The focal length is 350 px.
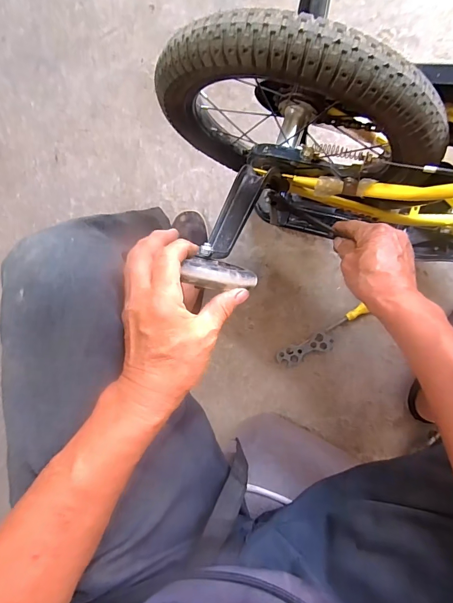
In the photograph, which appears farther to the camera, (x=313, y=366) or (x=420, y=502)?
(x=313, y=366)

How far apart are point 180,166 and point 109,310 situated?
56.8 cm

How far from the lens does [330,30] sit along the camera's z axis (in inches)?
10.37

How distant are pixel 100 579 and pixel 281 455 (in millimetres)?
302

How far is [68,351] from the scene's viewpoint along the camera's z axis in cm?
28.9

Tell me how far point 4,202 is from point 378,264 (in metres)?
0.886

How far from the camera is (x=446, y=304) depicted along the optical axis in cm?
68.5

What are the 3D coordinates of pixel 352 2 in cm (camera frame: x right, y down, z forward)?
(24.3, -57.8, 67.9)

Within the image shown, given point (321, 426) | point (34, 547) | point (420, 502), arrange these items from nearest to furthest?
point (34, 547) < point (420, 502) < point (321, 426)

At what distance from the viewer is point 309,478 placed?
1.598 ft

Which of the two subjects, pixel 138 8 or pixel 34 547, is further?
pixel 138 8

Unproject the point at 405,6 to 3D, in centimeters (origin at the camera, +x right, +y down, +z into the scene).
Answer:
(34.4, -56.9, 67.7)

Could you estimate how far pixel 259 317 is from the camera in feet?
2.460

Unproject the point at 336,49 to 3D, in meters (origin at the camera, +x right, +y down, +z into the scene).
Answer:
(0.083, -0.190, 0.265)

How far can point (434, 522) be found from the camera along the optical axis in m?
0.297

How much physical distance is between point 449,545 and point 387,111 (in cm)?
35.4

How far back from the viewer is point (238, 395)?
761mm

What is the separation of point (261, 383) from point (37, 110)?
2.682 ft

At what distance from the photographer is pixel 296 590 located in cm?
26.4

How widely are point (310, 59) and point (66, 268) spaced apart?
0.837 feet

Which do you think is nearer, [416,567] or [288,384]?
[416,567]

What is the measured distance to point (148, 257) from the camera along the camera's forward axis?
0.962 feet

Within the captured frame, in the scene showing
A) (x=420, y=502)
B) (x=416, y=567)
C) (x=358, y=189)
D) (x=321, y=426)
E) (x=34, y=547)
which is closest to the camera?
(x=34, y=547)
